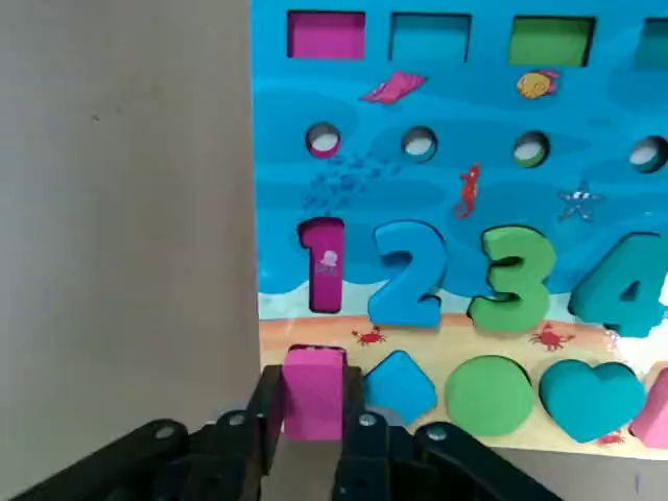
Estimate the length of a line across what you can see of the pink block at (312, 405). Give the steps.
Real size ≈ 3.4 cm
Edge pixels: (311, 440), (314, 347)
Apparent size = √((314 − 311)² + (440 − 347)²) = 93 px
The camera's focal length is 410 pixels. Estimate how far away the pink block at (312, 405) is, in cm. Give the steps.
Depth = focal length × real size ÷ apparent size = 410 × 3.4 ÷ 93 = 15.0 cm
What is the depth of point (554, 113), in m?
0.122
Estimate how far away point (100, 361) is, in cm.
17.8
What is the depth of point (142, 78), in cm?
14.1
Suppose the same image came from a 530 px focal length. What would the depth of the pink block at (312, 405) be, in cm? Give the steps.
Depth = focal length × real size ÷ apparent size = 530 × 3.4 ÷ 93 = 19.4 cm
